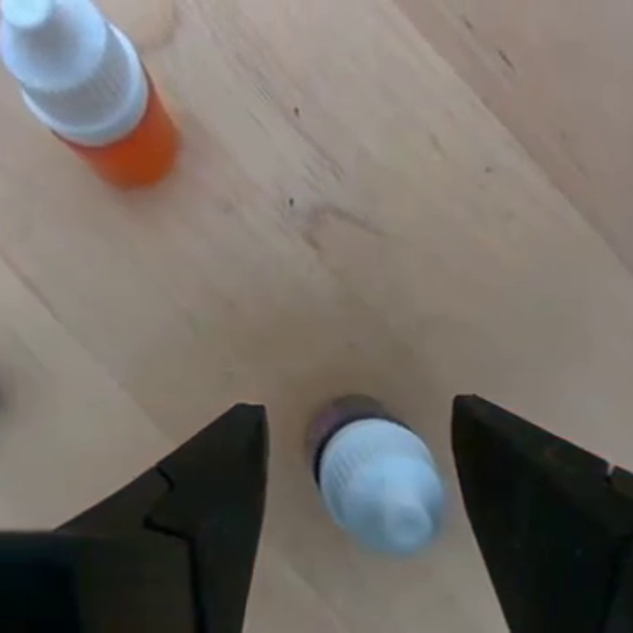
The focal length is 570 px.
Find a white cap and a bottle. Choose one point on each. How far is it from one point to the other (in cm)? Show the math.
White cap: pixel (380, 480), depth: about 7.4 cm
Bottle: pixel (71, 60), depth: about 7.2 cm
Difference in the image plane: about 6.7 cm
Depth difference = 7.4 - 7.2 = 0.2 cm
Straight-line distance = sqrt(difference in the image plane^2 + depth difference^2) = sqrt(6.7^2 + 0.2^2) = 6.7 cm
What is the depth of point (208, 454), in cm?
7.8
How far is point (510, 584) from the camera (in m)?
0.084
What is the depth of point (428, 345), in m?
0.119
